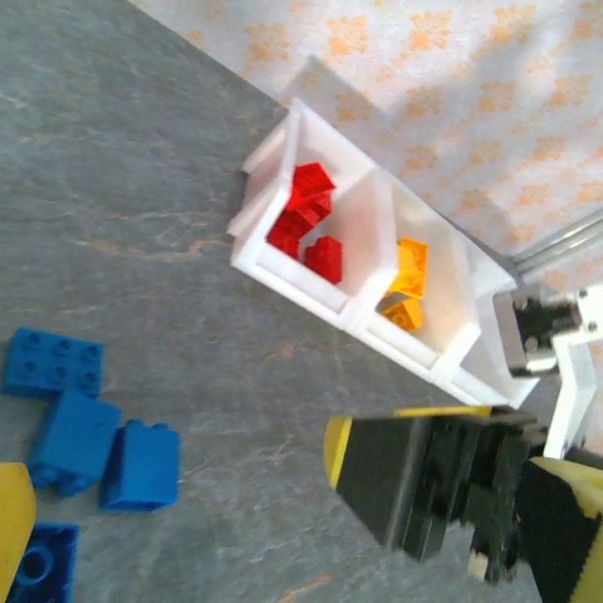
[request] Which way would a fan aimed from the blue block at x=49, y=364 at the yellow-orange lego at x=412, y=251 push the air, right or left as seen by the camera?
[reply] Right
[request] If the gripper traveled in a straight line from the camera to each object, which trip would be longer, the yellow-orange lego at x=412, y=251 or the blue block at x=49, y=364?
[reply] The yellow-orange lego
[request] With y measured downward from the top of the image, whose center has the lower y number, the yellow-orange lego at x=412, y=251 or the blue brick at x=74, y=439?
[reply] The yellow-orange lego
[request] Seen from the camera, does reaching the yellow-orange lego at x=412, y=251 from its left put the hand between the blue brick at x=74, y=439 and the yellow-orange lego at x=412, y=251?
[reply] Yes
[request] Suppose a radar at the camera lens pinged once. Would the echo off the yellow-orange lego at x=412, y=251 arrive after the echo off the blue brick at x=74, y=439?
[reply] Yes
